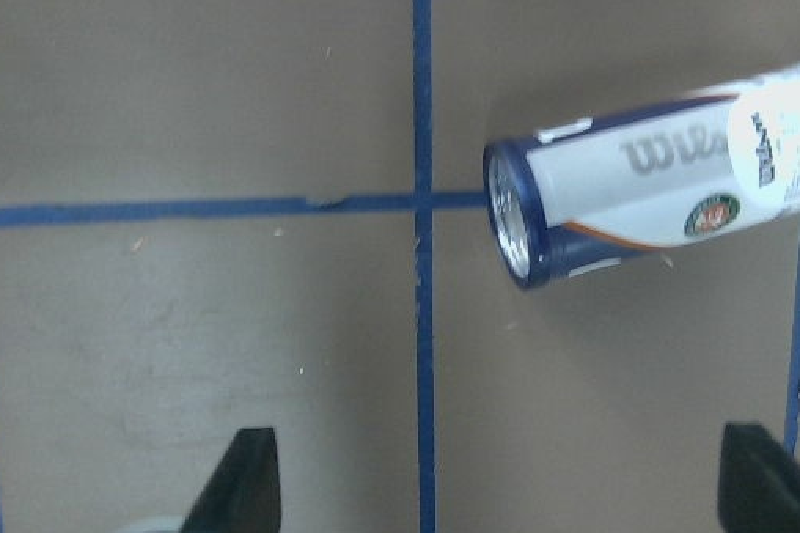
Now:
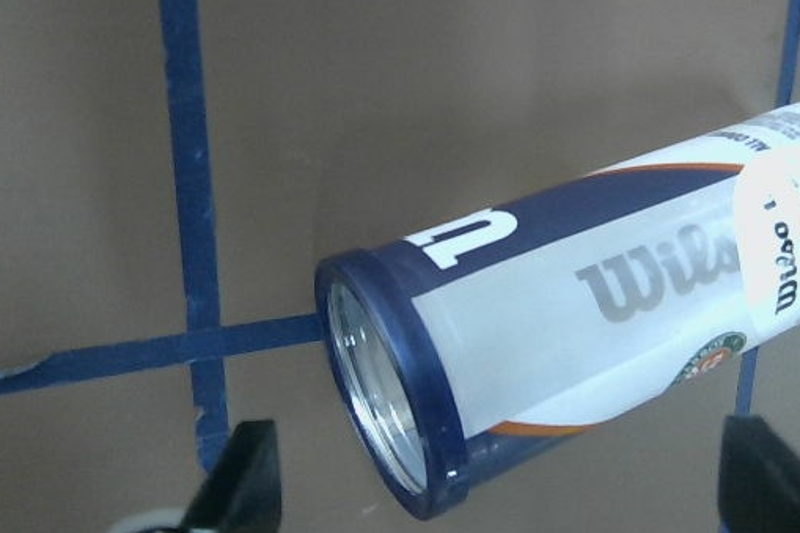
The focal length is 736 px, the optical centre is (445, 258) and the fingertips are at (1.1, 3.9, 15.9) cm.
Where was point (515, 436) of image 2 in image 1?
[579, 237]
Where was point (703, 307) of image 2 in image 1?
[701, 173]
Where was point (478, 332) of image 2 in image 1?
[559, 174]
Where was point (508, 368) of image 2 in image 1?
[574, 193]
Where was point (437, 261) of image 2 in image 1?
[543, 141]
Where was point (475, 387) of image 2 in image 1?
[555, 202]
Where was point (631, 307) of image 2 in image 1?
[651, 168]
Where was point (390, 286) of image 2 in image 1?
[516, 152]
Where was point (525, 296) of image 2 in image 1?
[588, 156]
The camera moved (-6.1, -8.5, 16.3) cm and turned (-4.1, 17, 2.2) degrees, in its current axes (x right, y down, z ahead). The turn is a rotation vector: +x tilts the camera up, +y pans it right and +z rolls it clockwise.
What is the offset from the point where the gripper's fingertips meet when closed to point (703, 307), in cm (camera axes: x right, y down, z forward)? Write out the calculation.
Match in image 1: (701, 173)
Lens distortion: small
Corrected for the turn = (701, 173) rotated by (4.1, -17, -2.2) degrees = (470, 120)
Shift in x = 470 - 703 = -233 px
Pixels from centre = 470 - 445 = 25 px
Depth = (focal length * move right - pixels from centre * move ahead) / shift = (736 * (-6.1) - 25 * 16.3) / (-233) = (-4489.6 - 407.5) / (-233) = -4897.1 / (-233) = 21.0 cm
Right of the camera = (x - centre x) * depth / focal length = (703 - 445) * 21.0 / 736 = 7.4 cm
Down from the camera = (y - centre y) * depth / focal length = (307 - 258) * 21.0 / 736 = 1.4 cm
Offset = (right, down, depth) - fingertips = (7.4, 1.4, 21.0) - (1.1, 3.9, 15.9) = (6.3, -2.5, 5.1) cm
Between the fingers? no
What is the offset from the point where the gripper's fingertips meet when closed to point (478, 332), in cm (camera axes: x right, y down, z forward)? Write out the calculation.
Match in image 1: (559, 174)
Lens distortion: small
Corrected for the turn = (559, 174) rotated by (4.1, -17, -2.2) degrees = (335, 120)
Shift in y = 120 - 332 = -212 px
Pixels from centre = 120 - 258 = -138 px
Depth = (focal length * move down - pixels from centre * move ahead) / shift = (736 * (-8.5) - (-138) * 16.3) / (-212) = (-6256 - (-2249.4)) / (-212) = -4006.6 / (-212) = 18.9 cm
Right of the camera = (x - centre x) * depth / focal length = (478 - 445) * 18.9 / 736 = 0.8 cm
Down from the camera = (y - centre y) * depth / focal length = (332 - 258) * 18.9 / 736 = 1.9 cm
Offset = (right, down, depth) - fingertips = (0.8, 1.9, 18.9) - (1.1, 3.9, 15.9) = (-0.3, -2.0, 3.0) cm
Between the fingers? no
